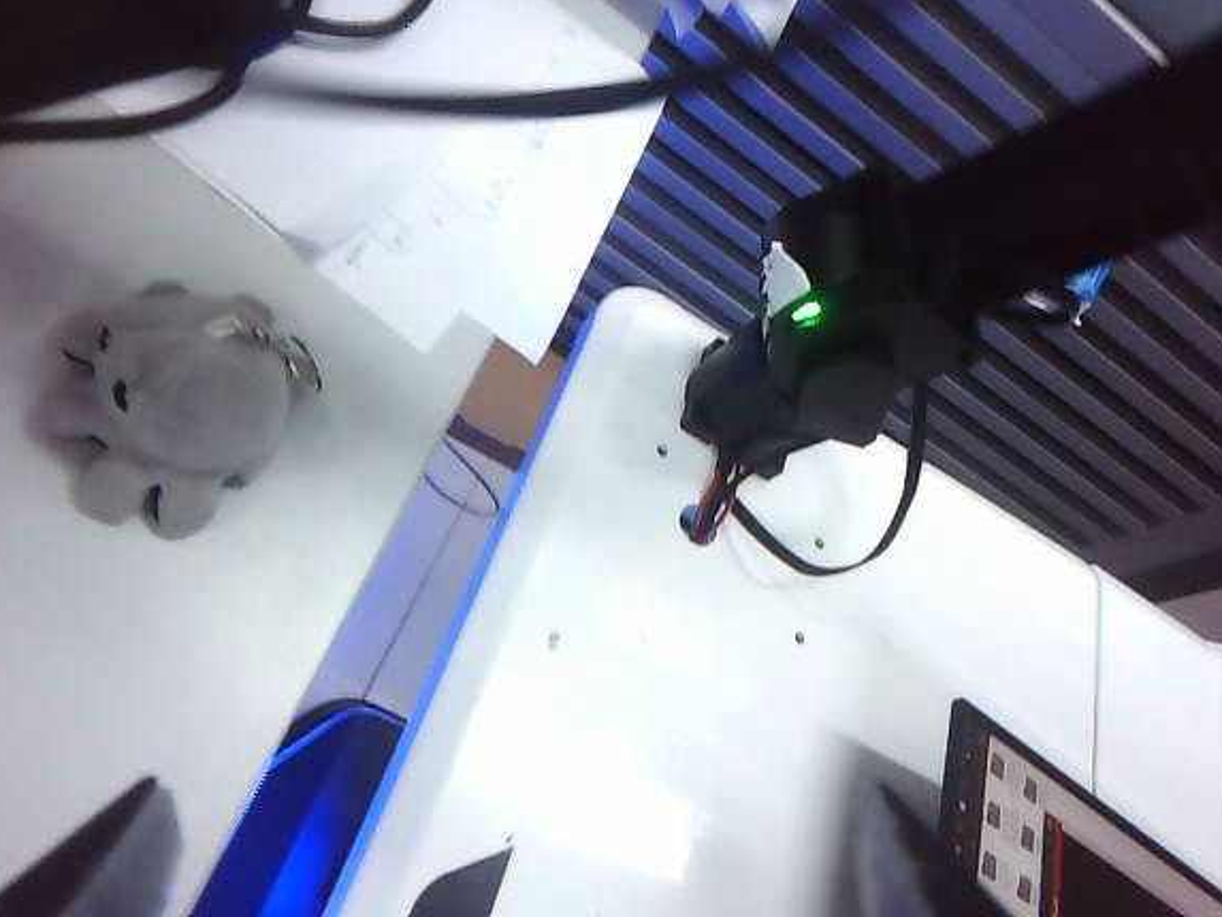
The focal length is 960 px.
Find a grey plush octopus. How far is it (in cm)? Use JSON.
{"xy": [186, 384], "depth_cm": 30.3}
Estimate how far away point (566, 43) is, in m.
0.527
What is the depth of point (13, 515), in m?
0.314
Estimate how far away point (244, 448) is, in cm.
32.3
